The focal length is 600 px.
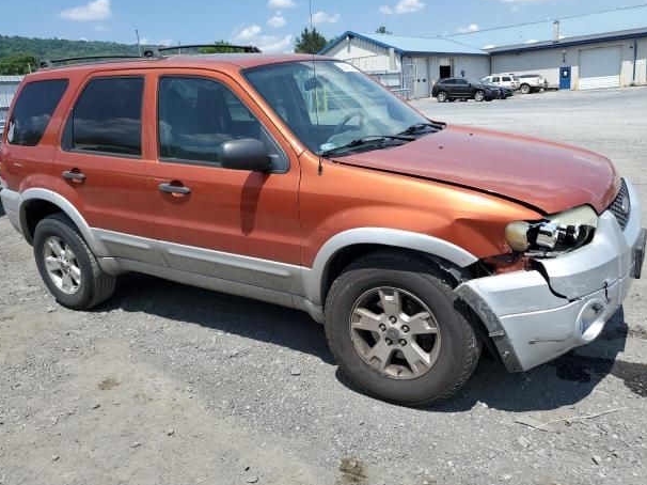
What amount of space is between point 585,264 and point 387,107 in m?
1.99

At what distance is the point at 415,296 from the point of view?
123 inches

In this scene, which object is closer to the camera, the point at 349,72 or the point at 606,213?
the point at 606,213

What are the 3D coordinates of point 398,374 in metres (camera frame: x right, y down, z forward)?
(0.42, 0.73, 3.35)

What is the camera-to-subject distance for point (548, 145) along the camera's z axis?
3.99 metres

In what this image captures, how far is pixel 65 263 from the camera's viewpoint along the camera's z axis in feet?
16.4

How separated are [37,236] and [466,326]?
3727 mm

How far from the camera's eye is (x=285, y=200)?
11.4 ft

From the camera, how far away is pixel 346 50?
51.2 meters

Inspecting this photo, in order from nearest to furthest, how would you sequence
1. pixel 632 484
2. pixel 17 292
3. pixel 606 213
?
pixel 632 484
pixel 606 213
pixel 17 292

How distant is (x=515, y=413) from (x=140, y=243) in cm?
275

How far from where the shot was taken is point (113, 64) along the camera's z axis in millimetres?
4512

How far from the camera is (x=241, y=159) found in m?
3.35

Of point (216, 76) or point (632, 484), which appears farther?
point (216, 76)

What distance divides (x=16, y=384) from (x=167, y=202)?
1.55m

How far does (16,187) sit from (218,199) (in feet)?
7.77

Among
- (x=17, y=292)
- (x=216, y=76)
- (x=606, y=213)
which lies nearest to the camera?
(x=606, y=213)

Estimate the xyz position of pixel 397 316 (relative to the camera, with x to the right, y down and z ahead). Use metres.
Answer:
(0.40, 0.40, 3.24)

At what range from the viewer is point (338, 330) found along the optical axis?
3.43 m

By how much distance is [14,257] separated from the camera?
683 cm

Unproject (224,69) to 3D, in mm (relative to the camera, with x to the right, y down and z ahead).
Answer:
(-628, -1095, 3835)

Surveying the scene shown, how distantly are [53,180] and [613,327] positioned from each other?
4.26 meters
